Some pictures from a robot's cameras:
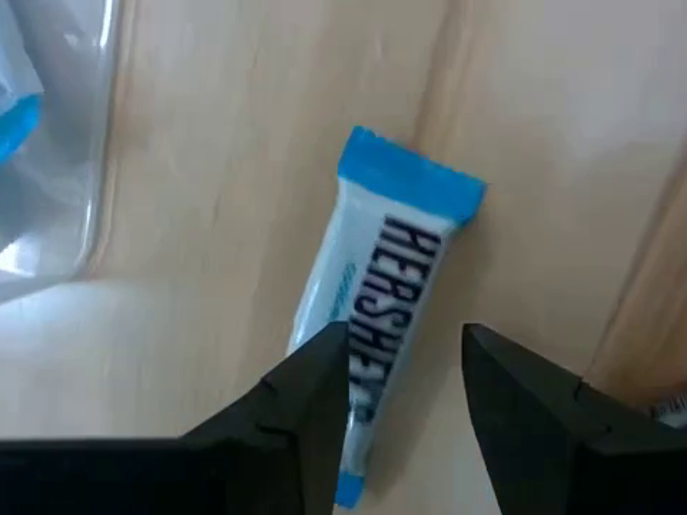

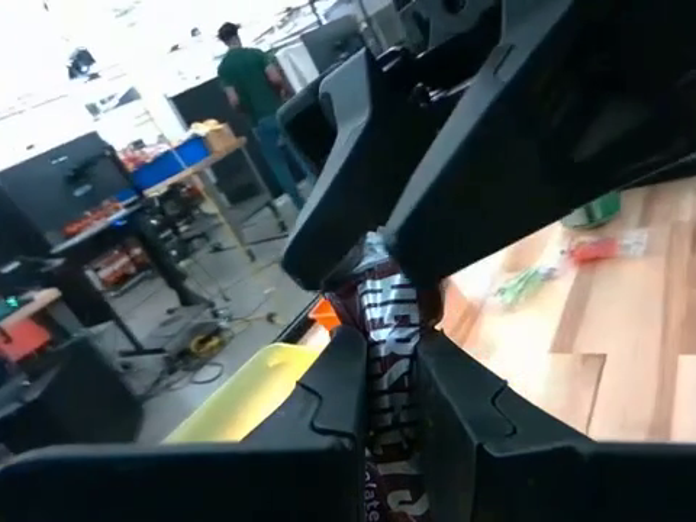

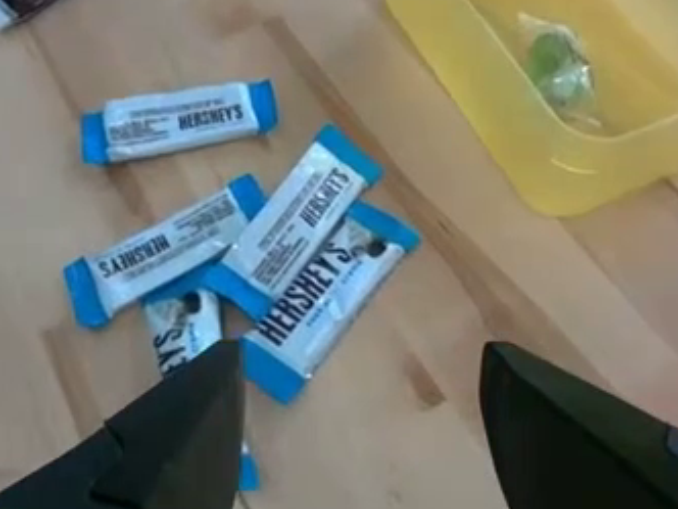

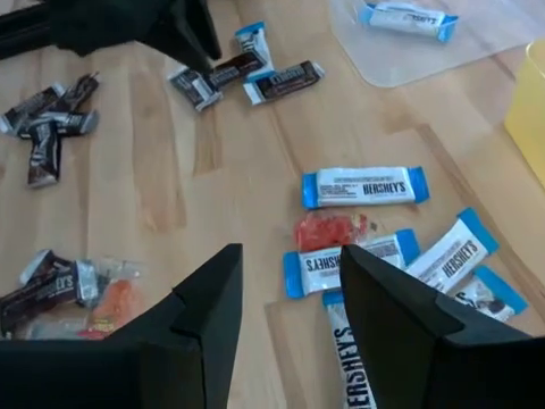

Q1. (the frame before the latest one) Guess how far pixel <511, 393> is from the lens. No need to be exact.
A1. 4 inches.

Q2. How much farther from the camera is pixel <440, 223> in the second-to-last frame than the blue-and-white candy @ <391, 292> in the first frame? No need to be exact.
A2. 7 inches.

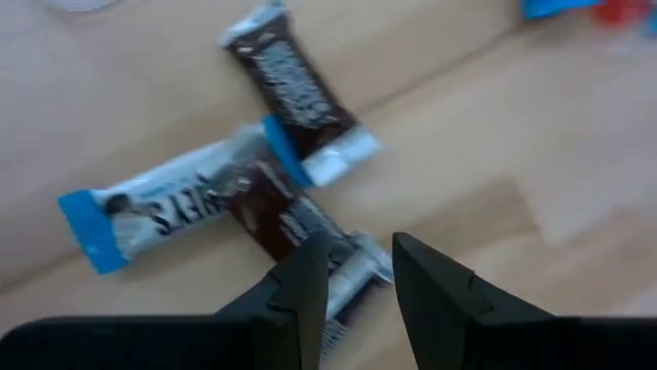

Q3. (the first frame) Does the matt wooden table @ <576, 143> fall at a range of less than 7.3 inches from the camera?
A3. Yes.

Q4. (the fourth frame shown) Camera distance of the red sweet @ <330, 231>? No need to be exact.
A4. 10 inches.

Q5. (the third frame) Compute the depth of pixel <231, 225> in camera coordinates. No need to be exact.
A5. 11 inches.

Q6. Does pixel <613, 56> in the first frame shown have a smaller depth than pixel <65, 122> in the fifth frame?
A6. Yes.

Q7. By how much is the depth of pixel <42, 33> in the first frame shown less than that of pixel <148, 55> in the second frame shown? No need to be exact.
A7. 181 inches.

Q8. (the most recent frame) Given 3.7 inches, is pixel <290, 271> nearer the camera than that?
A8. Yes.

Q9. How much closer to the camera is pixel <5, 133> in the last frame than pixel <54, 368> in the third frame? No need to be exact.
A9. 5 inches.

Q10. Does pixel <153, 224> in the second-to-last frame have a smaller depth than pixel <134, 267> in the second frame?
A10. Yes.

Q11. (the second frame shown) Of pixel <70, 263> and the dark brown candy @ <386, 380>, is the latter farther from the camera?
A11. No.

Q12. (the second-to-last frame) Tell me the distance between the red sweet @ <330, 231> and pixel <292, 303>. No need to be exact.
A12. 2 inches.

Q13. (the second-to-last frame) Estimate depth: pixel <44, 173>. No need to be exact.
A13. 13 inches.

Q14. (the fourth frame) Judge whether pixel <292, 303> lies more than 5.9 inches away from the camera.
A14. Yes.

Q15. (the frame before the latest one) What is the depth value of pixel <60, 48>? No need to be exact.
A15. 9 inches.

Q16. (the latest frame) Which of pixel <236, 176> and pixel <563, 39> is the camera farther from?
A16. Pixel <563, 39>.

